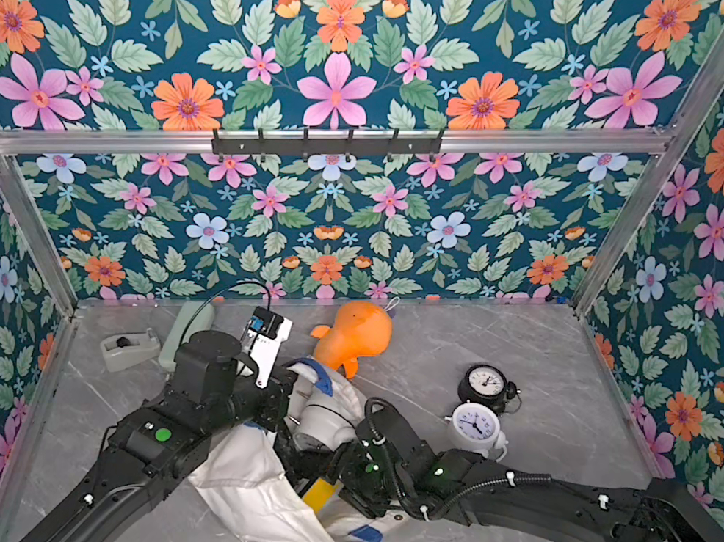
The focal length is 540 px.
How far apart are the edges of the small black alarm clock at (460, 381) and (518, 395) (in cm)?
12.0
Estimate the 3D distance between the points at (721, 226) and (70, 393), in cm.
120.2
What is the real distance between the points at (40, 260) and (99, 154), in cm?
29.5
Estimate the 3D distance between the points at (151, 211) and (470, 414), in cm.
74.2
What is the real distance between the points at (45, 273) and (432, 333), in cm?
85.5
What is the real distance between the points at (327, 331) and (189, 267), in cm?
34.7
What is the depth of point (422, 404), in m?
1.058
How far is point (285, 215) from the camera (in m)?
1.094
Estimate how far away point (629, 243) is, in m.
1.099
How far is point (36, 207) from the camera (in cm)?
107.7
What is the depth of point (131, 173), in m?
1.013
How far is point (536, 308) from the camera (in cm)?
122.9
